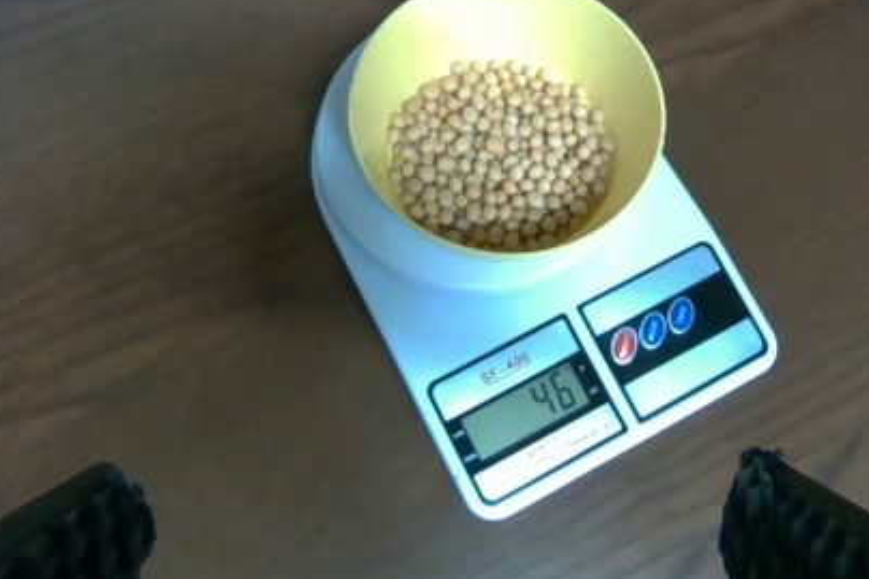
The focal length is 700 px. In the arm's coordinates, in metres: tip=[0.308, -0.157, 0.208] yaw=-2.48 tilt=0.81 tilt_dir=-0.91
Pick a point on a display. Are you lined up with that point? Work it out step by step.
Display: pixel (549, 397)
Where the gripper would land, going straight down: (432, 512)
Offset right in the image ~ 0.049 m
Offset up in the image ~ 0.045 m
Image right, in the arm's axes = (cos(yaw), sin(yaw)) = (cos(-2.48), sin(-2.48)) = (-0.789, -0.614)
Image up, in the arm's axes = (-sin(yaw), cos(yaw)) = (0.614, -0.789)
Move = offset right * image right + offset up * image up = 0.049 * (-0.789, -0.614) + 0.045 * (0.614, -0.789) = (-0.011, -0.066) m
New position = tip + move = (0.308, -0.157) + (-0.011, -0.066) = (0.297, -0.223) m
Distance to move = sqrt((-0.011)**2 + (-0.066)**2) = 0.067 m
Lined up (within 0.02 m)? 0.067 >= 0.02, so no
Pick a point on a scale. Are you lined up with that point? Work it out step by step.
Scale: pixel (558, 354)
Where the gripper would land, going straight down: (432, 512)
Offset right in the image ~ 0.053 m
Offset up in the image ~ 0.063 m
Image right, in the arm's axes = (cos(yaw), sin(yaw)) = (cos(-2.48), sin(-2.48)) = (-0.789, -0.614)
Image up, in the arm's axes = (-sin(yaw), cos(yaw)) = (0.614, -0.789)
Move = offset right * image right + offset up * image up = 0.053 * (-0.789, -0.614) + 0.063 * (0.614, -0.789) = (-0.003, -0.082) m
New position = tip + move = (0.308, -0.157) + (-0.003, -0.082) = (0.305, -0.239) m
Distance to move = sqrt((-0.003)**2 + (-0.082)**2) = 0.082 m
Lined up (within 0.02 m)? 0.082 >= 0.02, so no
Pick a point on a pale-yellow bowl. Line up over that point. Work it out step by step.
Pale-yellow bowl: pixel (521, 18)
Where the gripper would land, going straight down: (432, 512)
Offset right in the image ~ 0.036 m
Offset up in the image ~ 0.194 m
Image right, in the arm's axes = (cos(yaw), sin(yaw)) = (cos(-2.48), sin(-2.48)) = (-0.789, -0.614)
Image up, in the arm's axes = (-sin(yaw), cos(yaw)) = (0.614, -0.789)
Move = offset right * image right + offset up * image up = 0.036 * (-0.789, -0.614) + 0.194 * (0.614, -0.789) = (0.091, -0.175) m
New position = tip + move = (0.308, -0.157) + (0.091, -0.175) = (0.399, -0.332) m
Distance to move = sqrt(0.091**2 + (-0.175)**2) = 0.197 m
Lined up to begin with (within 0.02 m)? 0.197 >= 0.02, so no
